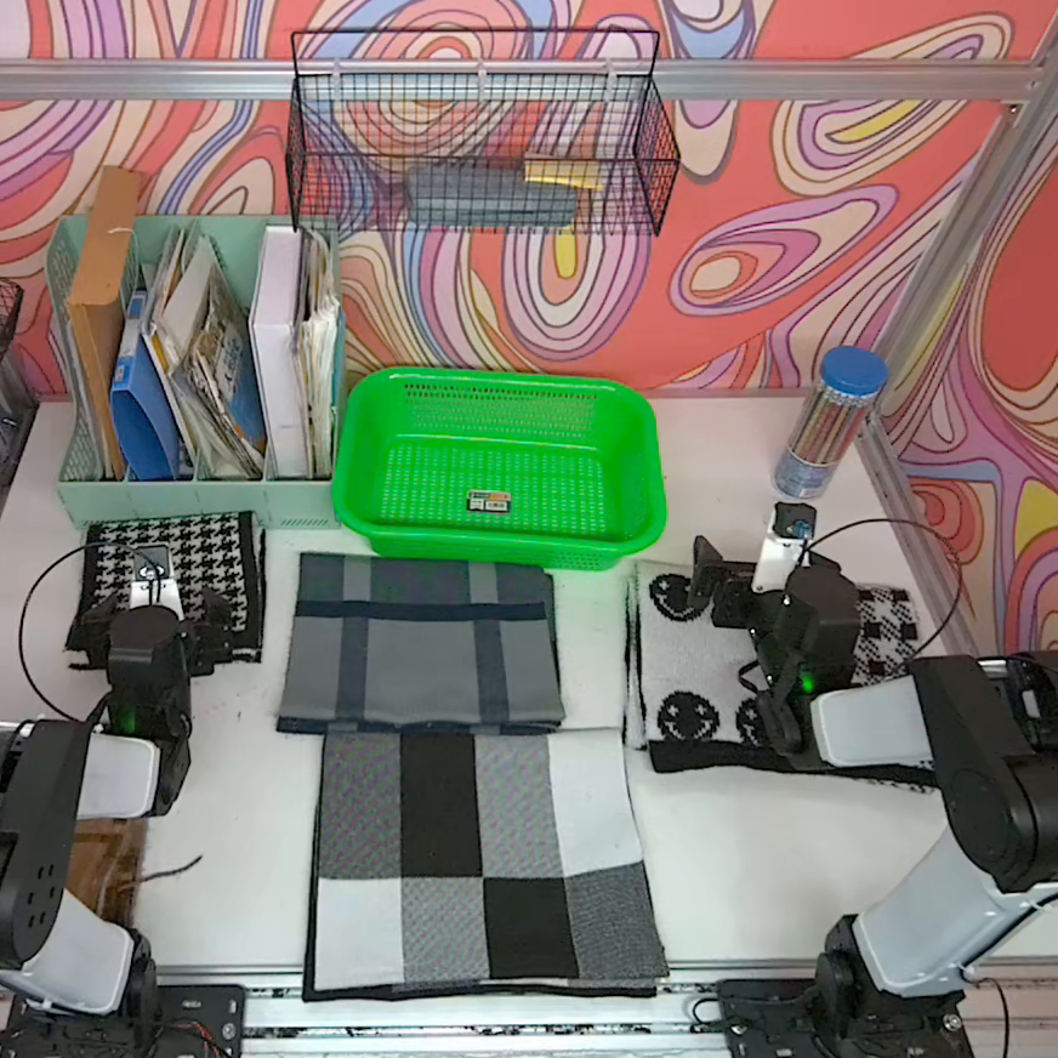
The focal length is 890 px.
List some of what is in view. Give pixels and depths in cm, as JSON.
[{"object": "green plastic basket", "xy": [448, 470], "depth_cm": 114.3}, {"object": "grey navy plaid scarf", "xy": [407, 643], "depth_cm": 96.6}, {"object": "mint green file organizer", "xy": [197, 364], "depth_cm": 95.4}, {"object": "brown cardboard folder", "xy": [103, 293], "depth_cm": 85.7}, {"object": "blue folder", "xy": [146, 439], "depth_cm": 98.4}, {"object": "magazines in organizer", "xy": [205, 342], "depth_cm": 98.2}]
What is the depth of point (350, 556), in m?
1.035
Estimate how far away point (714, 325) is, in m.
1.181
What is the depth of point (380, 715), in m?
0.902
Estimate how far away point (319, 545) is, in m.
1.064
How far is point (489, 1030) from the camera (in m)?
0.763
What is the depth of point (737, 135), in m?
0.991
